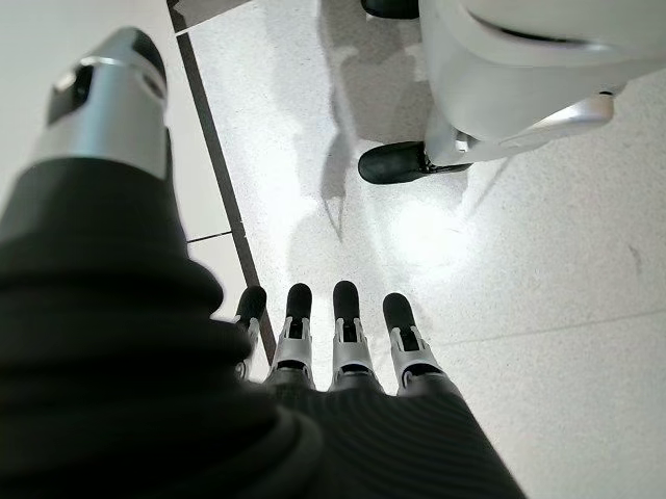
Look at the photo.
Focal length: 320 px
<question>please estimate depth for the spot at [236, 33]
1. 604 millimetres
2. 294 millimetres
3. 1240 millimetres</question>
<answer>1</answer>
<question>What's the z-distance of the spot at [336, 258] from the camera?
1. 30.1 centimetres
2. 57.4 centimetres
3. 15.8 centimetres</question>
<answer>2</answer>
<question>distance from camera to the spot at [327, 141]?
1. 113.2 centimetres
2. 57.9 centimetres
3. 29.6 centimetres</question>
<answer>2</answer>
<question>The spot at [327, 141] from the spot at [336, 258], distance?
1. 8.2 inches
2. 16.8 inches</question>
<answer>1</answer>
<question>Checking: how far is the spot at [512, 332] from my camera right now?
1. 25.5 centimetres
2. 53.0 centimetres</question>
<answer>2</answer>
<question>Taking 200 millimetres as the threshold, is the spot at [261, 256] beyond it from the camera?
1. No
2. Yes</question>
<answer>2</answer>
